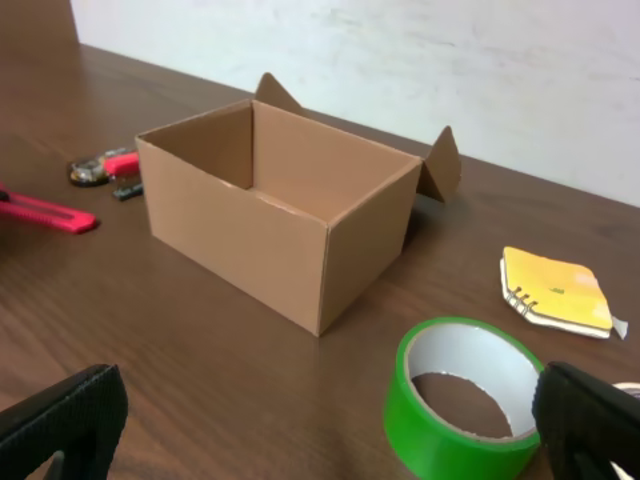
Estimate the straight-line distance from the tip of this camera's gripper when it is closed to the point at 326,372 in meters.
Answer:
0.207

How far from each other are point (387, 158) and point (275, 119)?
0.126 m

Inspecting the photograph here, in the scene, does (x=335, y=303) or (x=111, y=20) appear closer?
(x=335, y=303)

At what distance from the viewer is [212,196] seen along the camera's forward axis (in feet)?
1.021

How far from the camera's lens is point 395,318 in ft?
1.117

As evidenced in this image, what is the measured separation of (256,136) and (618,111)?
41.1 centimetres

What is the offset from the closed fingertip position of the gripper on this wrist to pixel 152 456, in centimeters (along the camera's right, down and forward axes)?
(-9.4, 8.5, 14.5)

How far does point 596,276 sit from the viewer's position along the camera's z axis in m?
0.403

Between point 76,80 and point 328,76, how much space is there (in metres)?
0.431

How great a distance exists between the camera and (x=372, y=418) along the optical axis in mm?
269

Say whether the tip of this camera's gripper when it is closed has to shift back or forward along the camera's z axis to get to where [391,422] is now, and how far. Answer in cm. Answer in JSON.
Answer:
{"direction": "forward", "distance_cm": 15.8}

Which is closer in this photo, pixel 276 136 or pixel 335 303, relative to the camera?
pixel 335 303

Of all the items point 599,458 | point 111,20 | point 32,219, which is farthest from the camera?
point 111,20

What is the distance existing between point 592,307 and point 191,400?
30.6 cm

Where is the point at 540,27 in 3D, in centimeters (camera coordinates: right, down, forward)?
(25.4, -24.4, 48.8)

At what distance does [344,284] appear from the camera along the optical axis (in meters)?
0.319

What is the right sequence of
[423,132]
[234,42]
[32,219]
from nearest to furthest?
1. [32,219]
2. [423,132]
3. [234,42]

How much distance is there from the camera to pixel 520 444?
0.210 meters

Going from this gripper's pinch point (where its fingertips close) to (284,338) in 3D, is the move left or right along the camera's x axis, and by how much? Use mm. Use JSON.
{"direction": "left", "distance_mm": 27}

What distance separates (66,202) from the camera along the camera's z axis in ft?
1.427

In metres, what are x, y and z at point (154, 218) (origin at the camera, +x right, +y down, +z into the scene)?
(-0.146, -0.019, 0.383)

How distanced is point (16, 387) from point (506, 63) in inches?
22.73

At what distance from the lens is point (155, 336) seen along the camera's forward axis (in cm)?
30.8

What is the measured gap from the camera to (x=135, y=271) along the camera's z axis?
1.182 ft

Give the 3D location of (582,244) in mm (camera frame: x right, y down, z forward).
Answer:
(274, 5, 446)

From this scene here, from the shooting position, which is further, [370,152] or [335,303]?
[370,152]

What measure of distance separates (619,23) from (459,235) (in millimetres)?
286
